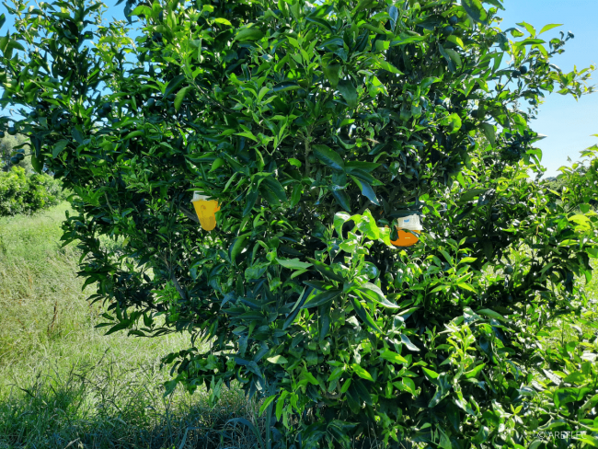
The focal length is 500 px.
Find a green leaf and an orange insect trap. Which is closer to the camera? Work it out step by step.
Green leaf: pixel (374, 294), depth ≈ 134.3 cm
Orange insect trap: pixel (205, 211), depth ≈ 203.3 cm
Compare the depths: 134.3 < 203.3
Closer: green leaf
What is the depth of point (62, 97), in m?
2.152
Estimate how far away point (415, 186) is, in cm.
195.5
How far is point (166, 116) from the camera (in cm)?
224.3
